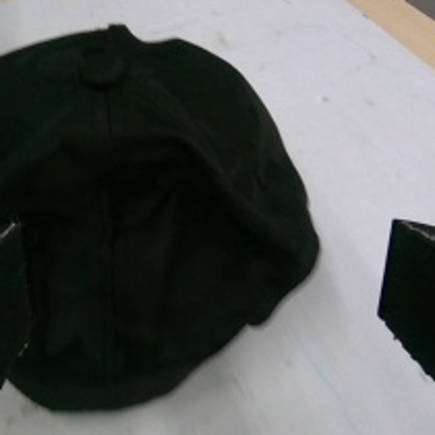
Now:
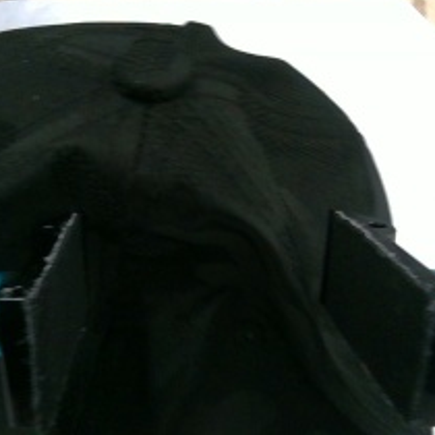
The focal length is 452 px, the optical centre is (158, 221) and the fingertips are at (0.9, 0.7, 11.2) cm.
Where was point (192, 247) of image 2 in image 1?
[155, 168]
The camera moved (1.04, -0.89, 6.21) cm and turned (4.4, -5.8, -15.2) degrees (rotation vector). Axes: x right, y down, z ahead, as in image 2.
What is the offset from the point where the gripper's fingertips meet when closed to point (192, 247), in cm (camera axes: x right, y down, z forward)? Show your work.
Match in image 1: (155, 168)
Lens distortion: small
Corrected for the turn = (155, 168) rotated by (-4.4, 5.8, 15.2) degrees = (210, 209)
Parallax in y = 209 - 247 = -38 px
Pixels from centre = 209 - 221 = -12 px
Depth = (focal length * move down - pixels from centre * move ahead) / parallax = (452 * (-0.89) - (-12) * 6.21) / (-38) = (-402.28 - (-74.52)) / (-38) = -327.76 / (-38) = 8.6 cm
Right of the camera = (x - centre x) * depth / focal length = (192 - 158) * 8.6 / 452 = 0.6 cm
Down from the camera = (y - centre y) * depth / focal length = (247 - 221) * 8.6 / 452 = 0.5 cm
From the fingertips = (right, down, depth) - fingertips = (0.6, 0.5, 8.6) - (0.9, 0.7, 11.2) = (-0.3, -0.2, -2.6) cm
If I closed now, would that point be between the fingertips? yes
